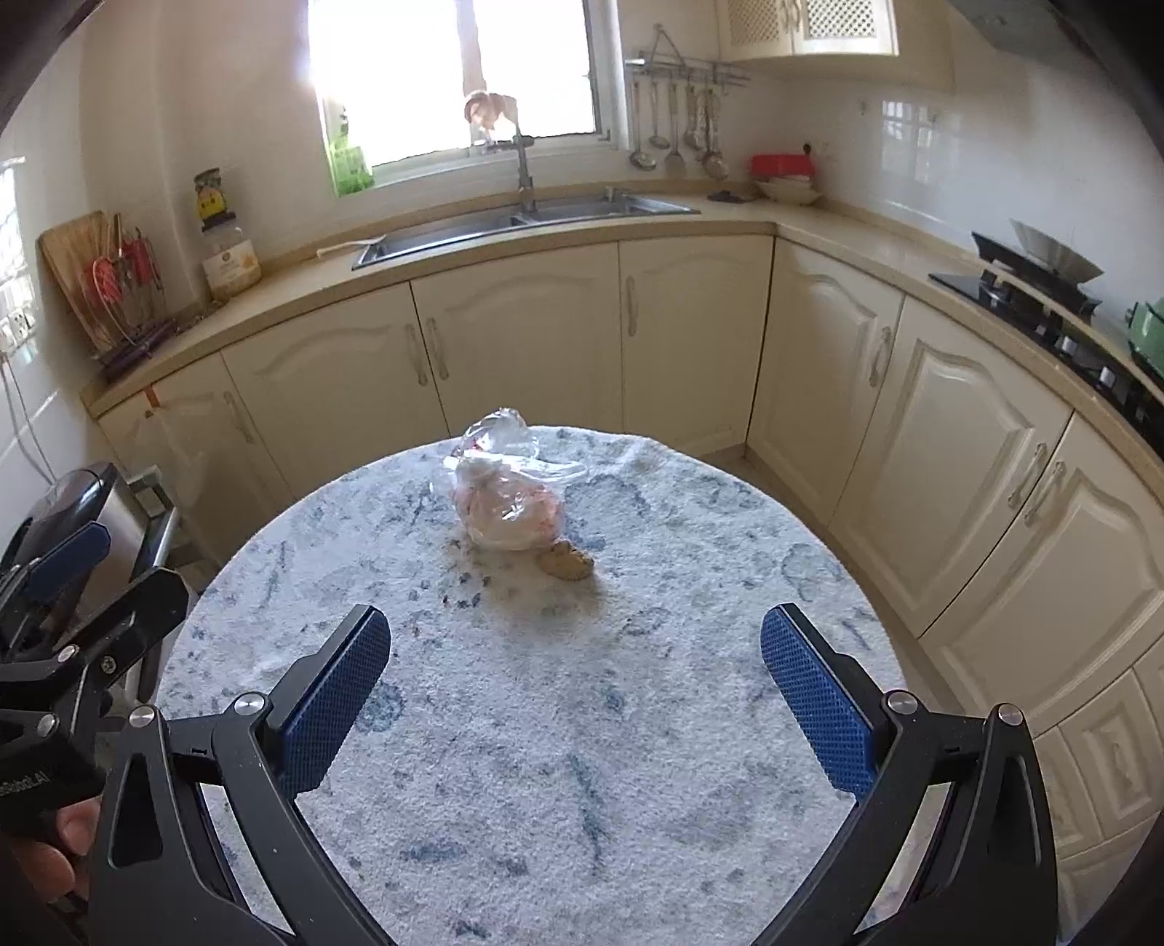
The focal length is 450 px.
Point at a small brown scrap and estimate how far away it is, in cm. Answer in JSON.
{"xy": [565, 562], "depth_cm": 29.3}
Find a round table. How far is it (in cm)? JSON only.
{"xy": [655, 728], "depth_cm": 21.6}
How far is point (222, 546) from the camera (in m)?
0.819
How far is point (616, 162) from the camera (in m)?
1.149
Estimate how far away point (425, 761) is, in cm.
20.7
